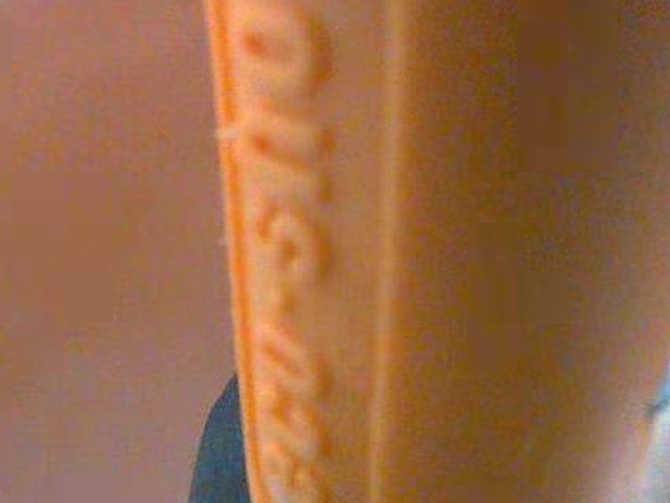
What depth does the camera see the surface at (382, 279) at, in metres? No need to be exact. 0.05 metres
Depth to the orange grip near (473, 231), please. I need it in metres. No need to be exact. 0.05 metres
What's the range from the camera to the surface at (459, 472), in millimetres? 55 millimetres
